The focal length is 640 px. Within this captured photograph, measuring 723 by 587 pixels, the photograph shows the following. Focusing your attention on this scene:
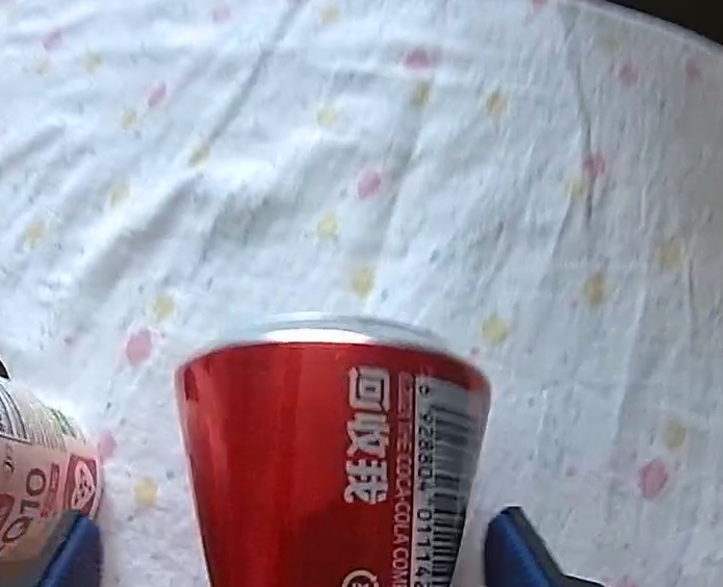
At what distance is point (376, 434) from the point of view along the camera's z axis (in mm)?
96

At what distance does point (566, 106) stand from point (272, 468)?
0.506 feet

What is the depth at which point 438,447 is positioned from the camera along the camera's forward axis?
0.332 feet

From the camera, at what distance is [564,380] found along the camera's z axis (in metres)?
0.162

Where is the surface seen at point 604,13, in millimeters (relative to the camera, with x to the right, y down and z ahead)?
(91, -104, 207)

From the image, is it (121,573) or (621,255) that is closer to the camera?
(121,573)

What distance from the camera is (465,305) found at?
171mm

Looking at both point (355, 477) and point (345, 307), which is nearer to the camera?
point (355, 477)

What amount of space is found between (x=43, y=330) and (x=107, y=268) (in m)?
0.028

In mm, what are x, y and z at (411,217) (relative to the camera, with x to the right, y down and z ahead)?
(14, -22, 182)

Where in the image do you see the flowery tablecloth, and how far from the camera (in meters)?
(289, 125), 0.196 meters

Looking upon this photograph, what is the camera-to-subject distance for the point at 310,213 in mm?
184

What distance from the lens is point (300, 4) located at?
216mm

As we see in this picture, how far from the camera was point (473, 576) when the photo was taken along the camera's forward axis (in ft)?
0.479

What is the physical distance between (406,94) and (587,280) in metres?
0.080

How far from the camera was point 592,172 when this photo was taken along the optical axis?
18.4 cm

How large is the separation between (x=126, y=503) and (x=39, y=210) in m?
0.103

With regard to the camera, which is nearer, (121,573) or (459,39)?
(121,573)
